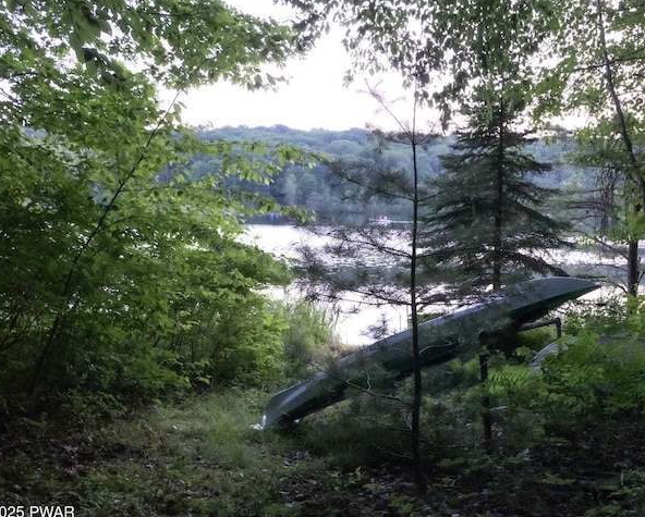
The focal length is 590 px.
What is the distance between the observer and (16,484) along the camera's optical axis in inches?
171

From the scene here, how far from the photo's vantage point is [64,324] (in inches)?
220

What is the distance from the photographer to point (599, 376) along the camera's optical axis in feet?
15.6

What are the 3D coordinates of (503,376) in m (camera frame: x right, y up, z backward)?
(1.40, -0.91, -4.52)

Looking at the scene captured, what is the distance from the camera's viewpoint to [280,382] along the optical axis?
367 inches

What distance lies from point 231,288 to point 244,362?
1.27m

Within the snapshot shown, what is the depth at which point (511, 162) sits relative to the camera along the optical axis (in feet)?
34.7

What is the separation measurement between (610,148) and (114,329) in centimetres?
544

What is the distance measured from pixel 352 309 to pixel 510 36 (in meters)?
2.56

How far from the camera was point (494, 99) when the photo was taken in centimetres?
540

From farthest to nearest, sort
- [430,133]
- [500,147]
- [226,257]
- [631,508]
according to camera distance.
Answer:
[500,147] > [226,257] > [430,133] > [631,508]

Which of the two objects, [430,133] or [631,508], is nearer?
[631,508]

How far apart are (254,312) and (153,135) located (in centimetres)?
463

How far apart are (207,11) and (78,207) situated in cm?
208

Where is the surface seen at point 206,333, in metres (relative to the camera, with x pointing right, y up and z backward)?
(-1.76, -1.14, -8.91)

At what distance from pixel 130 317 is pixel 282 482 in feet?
7.48

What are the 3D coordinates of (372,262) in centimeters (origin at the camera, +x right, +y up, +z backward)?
(40, -4, -473)

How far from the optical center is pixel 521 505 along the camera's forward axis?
12.1ft

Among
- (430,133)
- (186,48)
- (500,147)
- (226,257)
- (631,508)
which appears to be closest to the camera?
(631,508)

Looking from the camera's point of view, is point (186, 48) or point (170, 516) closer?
point (170, 516)

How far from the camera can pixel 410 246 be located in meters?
4.74

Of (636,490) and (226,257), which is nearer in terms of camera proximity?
(636,490)

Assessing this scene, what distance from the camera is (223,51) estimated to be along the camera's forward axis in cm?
530
